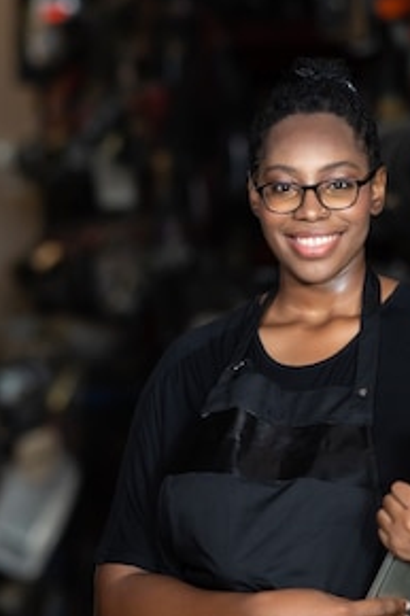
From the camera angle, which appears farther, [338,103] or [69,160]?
[69,160]

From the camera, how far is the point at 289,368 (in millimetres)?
2773

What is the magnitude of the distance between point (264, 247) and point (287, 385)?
545 centimetres

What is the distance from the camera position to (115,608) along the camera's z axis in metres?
2.82

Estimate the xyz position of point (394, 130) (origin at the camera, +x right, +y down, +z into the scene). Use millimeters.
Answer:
(488, -458, 6009)

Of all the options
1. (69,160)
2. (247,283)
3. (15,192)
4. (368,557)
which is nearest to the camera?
(368,557)

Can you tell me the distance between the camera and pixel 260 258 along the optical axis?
8137mm

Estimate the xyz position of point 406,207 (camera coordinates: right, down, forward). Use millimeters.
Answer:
(503, -252, 5808)

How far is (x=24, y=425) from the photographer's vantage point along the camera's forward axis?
8.20 m

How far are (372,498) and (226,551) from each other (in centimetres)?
18

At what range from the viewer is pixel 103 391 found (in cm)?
830

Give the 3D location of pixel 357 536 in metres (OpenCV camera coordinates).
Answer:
(0.17, 0.26, 2.65)

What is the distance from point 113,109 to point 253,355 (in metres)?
6.35

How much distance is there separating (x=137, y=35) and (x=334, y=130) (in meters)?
6.63

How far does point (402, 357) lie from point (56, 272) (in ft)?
22.4

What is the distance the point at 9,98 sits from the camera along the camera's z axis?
11.2m

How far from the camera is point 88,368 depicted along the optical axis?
8.42 m

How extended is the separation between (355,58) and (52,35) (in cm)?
232

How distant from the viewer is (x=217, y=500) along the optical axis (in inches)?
106

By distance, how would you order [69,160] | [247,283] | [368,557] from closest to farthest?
[368,557] → [247,283] → [69,160]

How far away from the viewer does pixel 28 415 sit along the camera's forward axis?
819cm

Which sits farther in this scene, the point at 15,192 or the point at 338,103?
the point at 15,192

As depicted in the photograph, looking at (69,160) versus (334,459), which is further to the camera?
(69,160)
